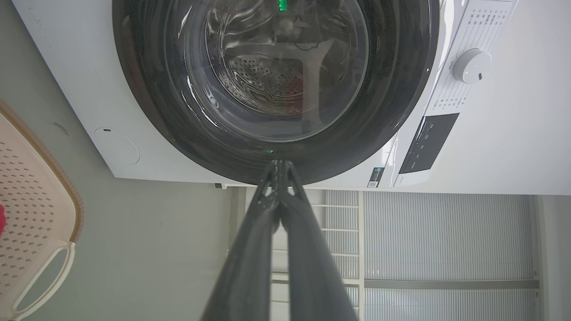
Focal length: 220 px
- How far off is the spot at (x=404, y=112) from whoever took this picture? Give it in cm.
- roughly 37.5 cm
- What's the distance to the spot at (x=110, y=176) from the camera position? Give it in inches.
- roughly 24.6 in
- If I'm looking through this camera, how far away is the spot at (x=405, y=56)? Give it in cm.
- roughly 33.0 cm
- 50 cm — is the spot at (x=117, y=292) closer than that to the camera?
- no
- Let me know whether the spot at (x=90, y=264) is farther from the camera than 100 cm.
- no
